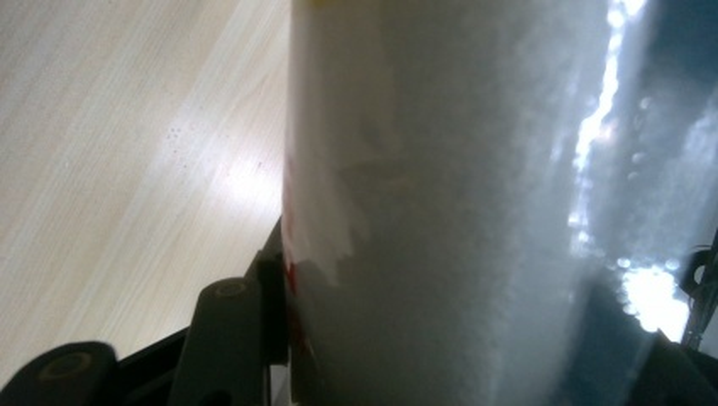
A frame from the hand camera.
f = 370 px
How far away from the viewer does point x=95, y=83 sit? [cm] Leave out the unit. 16.5
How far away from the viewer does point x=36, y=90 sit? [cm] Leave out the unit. 14.1
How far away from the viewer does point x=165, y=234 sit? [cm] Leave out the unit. 25.7
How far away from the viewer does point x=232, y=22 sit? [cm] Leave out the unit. 25.1
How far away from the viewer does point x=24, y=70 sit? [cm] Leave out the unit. 13.5
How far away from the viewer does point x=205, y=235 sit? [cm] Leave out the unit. 31.3
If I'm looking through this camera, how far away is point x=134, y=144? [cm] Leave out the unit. 20.1
